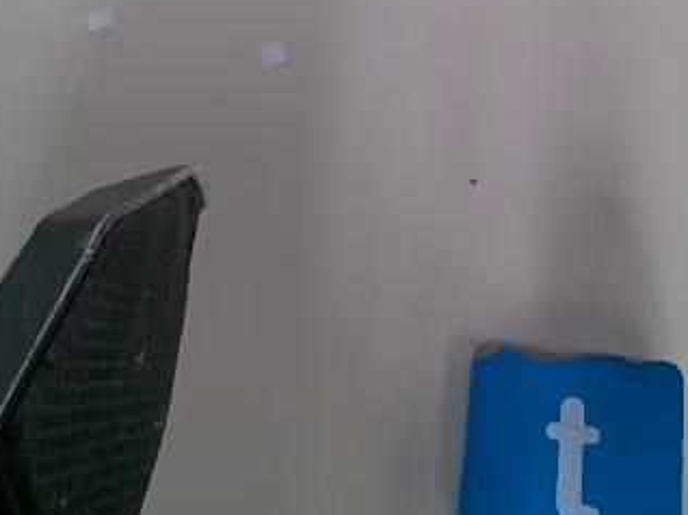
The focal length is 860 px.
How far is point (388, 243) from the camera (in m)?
0.135
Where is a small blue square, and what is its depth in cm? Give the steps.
Pixel: (574, 436)
Edges: (465, 454), (680, 475)
Size in pixels = sqrt((680 - 465)^2 + (475 - 454)^2) = 216 px
True size: about 2.9 cm
Depth = focal length * true size / size in pixels = 860 * 2.9 / 216 = 11.5 cm
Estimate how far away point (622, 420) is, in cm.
11.6
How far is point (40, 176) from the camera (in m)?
0.141
